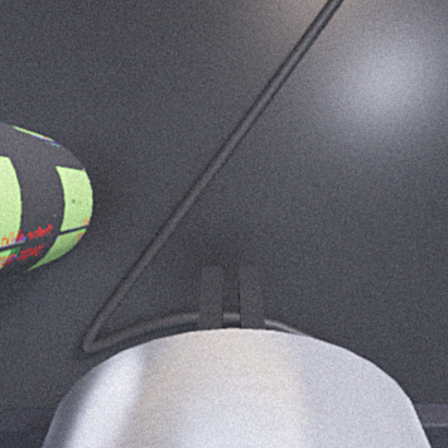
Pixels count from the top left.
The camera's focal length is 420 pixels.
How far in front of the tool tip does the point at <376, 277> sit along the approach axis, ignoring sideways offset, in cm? 6.1 centimeters forward.
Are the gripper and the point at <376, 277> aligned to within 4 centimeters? no
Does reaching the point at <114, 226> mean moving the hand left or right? For the point at <114, 226>, it's left.
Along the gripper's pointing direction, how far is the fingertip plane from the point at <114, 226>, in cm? 6.9 centimeters from the fingertips.
